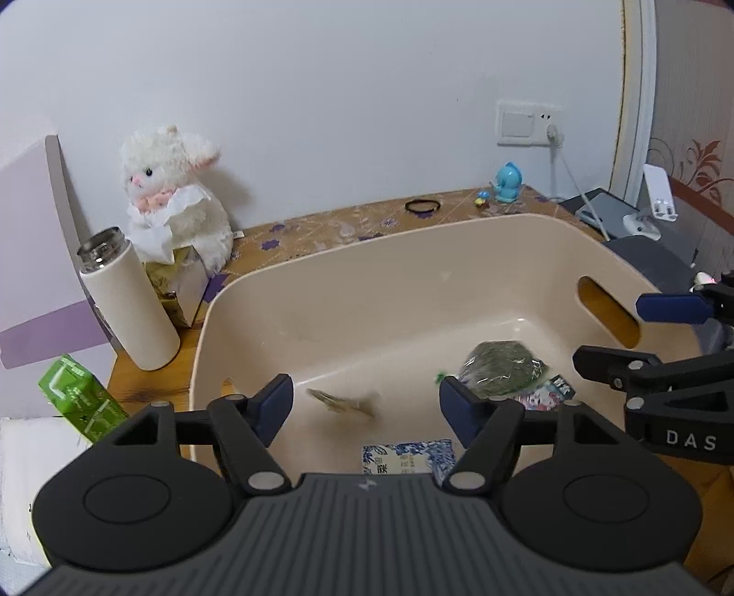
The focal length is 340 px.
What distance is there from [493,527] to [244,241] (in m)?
0.548

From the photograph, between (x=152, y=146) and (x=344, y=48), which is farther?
(x=344, y=48)

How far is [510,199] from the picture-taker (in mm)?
565

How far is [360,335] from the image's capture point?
11.66 inches

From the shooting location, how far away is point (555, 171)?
648mm

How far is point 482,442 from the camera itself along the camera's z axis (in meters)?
0.074

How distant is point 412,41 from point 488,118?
20.3 cm

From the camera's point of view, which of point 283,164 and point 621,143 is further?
point 621,143

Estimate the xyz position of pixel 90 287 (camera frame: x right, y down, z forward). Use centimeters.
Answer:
(-26.4, -1.0, 24.7)

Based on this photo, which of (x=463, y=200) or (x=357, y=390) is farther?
(x=463, y=200)

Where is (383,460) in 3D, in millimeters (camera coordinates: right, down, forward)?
(11, 110, 215)

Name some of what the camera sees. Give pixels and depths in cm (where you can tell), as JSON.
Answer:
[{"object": "cream flask", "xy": [129, 302], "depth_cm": 27.5}, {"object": "small printed box", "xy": [547, 394], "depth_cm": 23.8}, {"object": "blue-and-white packet", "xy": [404, 457], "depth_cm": 21.5}, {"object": "beige plastic basin", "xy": [414, 237], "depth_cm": 26.1}, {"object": "white plush lamb", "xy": [175, 206], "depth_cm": 38.3}, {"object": "green carton", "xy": [78, 399]}]

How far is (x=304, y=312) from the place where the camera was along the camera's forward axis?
0.874ft

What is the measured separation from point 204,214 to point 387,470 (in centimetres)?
39.8

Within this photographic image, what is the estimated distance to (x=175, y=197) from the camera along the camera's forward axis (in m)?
0.388

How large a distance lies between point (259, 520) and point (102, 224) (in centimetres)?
65.5

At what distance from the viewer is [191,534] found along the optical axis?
0.133 ft

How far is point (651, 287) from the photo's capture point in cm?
18.4
